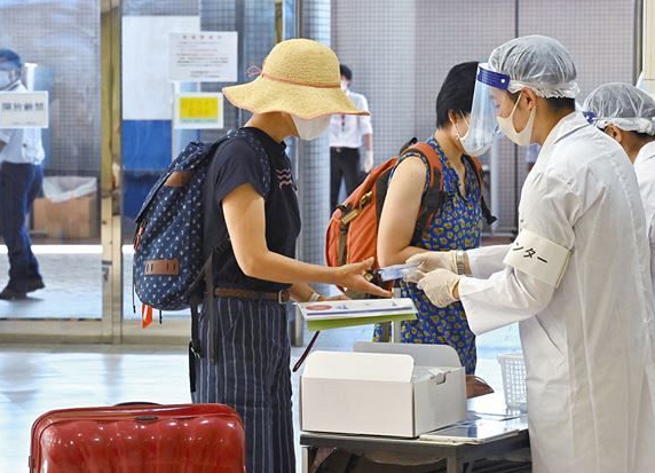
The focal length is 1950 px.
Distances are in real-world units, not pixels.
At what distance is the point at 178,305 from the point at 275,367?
1.02 ft

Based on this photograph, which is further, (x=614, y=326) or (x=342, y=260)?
(x=342, y=260)

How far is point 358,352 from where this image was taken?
16.4 ft

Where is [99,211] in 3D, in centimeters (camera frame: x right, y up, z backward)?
(-143, 16, -1218)

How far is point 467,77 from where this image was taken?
5.86m

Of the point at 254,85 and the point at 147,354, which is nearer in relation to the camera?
the point at 254,85

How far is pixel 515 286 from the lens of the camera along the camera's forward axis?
4.61 metres

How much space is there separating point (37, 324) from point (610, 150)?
26.4 feet

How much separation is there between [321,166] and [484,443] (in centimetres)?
791

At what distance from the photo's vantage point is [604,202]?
454cm

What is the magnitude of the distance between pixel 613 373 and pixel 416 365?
612 millimetres

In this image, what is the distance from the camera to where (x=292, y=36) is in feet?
38.7

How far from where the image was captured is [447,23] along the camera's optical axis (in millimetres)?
12981

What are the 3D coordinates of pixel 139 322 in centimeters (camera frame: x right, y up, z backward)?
(-118, -54, -1225)

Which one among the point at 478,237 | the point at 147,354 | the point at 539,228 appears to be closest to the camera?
the point at 539,228

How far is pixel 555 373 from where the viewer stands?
4.63 meters

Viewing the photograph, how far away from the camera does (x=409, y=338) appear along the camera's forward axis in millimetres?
5823

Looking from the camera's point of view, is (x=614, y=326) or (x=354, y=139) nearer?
(x=614, y=326)

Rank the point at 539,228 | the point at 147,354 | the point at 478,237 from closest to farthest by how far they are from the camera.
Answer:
the point at 539,228 → the point at 478,237 → the point at 147,354

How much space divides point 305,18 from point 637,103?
601cm

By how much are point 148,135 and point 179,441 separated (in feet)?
26.1

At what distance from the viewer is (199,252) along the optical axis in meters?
4.96

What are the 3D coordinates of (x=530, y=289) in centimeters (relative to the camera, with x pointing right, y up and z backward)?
(48, -12, -457)
